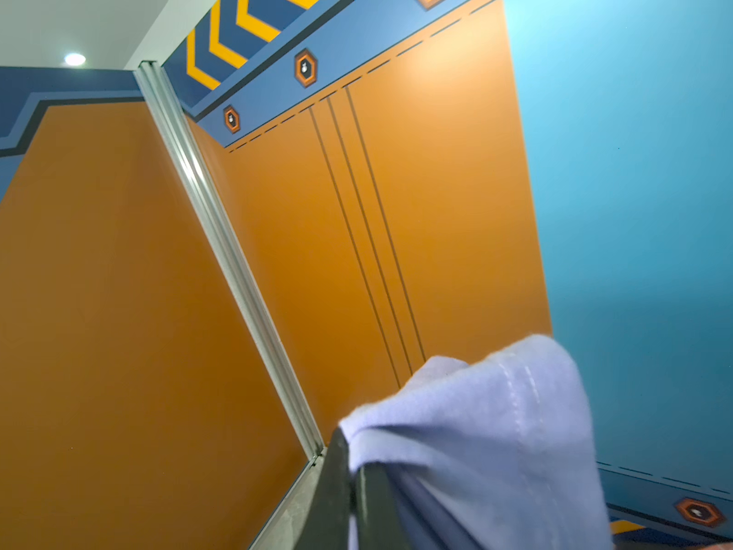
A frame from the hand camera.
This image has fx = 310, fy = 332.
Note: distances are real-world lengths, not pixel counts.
Q1. How far are the point at [38, 445] and the point at [647, 297] from each other?
A1. Roughly 864 millimeters.

Q2. How far are the point at [238, 213] and the point at [695, 96] from each other?
A2. Roughly 691 millimeters.

Q3. How far are the point at [374, 88] and the point at [403, 276] from each other?
A3. Roughly 265 millimeters.

Q4. Find the difference in distance from the camera, the point at [325, 82] versus the point at [647, 297].
A4. Roughly 81 millimeters.

